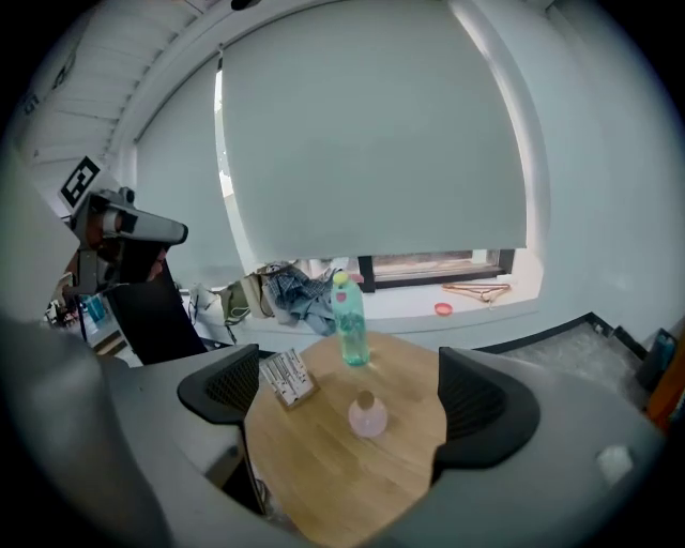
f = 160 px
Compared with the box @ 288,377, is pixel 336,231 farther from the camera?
Yes
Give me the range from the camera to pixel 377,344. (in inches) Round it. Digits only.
19
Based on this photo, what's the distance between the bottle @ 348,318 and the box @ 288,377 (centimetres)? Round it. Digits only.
20
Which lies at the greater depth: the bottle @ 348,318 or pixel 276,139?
pixel 276,139
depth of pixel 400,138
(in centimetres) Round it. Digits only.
61
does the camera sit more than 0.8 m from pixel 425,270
Yes
